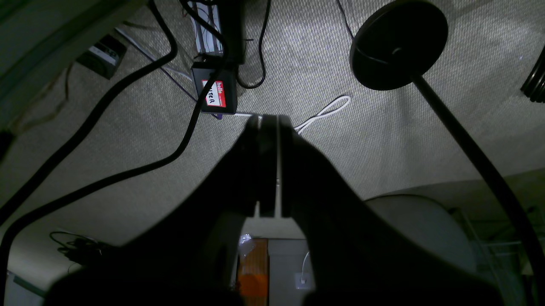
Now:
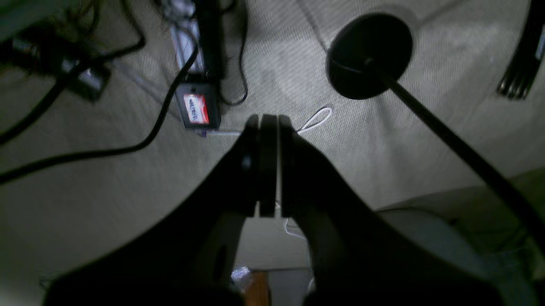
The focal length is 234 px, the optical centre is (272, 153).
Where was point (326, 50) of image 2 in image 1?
[353, 36]
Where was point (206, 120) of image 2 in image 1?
[222, 104]
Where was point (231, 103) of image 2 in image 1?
[248, 86]
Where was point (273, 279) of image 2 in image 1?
[272, 247]
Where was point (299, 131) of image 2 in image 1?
[313, 118]
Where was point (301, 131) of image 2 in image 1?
[316, 117]
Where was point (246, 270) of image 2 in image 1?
[248, 237]
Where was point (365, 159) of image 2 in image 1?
[377, 147]
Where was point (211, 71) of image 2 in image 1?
[230, 57]
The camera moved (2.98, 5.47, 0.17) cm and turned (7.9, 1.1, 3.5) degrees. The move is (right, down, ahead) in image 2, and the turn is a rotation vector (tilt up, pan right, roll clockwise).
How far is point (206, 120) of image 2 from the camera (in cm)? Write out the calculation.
Same point in image 1: (222, 104)
Lens distortion: small
With the camera's turn undone = (222, 104) rotated by (-7.9, -1.1, -3.5) degrees = (216, 140)
Shift in y = 140 - 120 = 20 px
Pixels from centre = 140 - 153 = -13 px
Depth = (focal length · move down - pixels from centre · move ahead) / shift = (234 · 5.47 - (-13) · 0.17) / 20 = (1279.98 - (-2.21)) / 20 = 1282.19 / 20 = 64.1 cm
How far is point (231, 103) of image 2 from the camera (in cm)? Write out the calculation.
Same point in image 1: (248, 86)
Lens distortion: small
With the camera's turn undone = (248, 86) rotated by (-7.9, -1.1, -3.5) degrees = (241, 121)
Shift in y = 121 - 103 = 18 px
Pixels from centre = 121 - 153 = -32 px
Depth = (focal length · move down - pixels from centre · move ahead) / shift = (234 · 5.47 - (-32) · 0.17) / 18 = (1279.98 - (-5.44)) / 18 = 1285.42 / 18 = 71.4 cm
